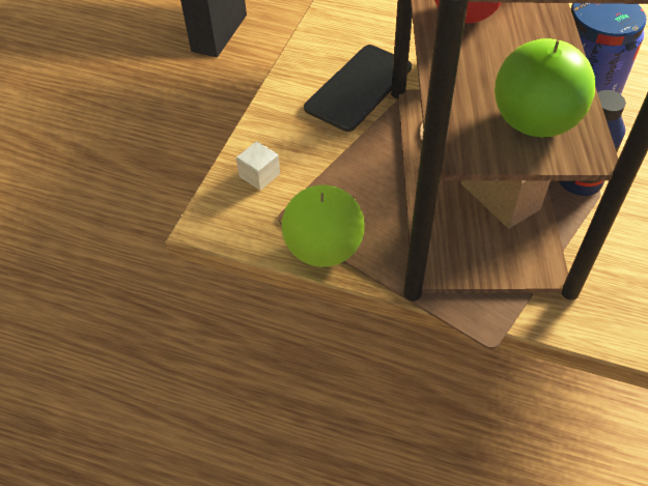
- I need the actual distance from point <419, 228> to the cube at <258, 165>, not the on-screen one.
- 22.7 centimetres.
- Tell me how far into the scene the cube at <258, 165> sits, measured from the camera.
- 75.5 centimetres.
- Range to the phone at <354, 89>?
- 85.9 centimetres.
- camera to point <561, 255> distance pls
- 70.4 centimetres.
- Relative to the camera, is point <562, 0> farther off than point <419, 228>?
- No.
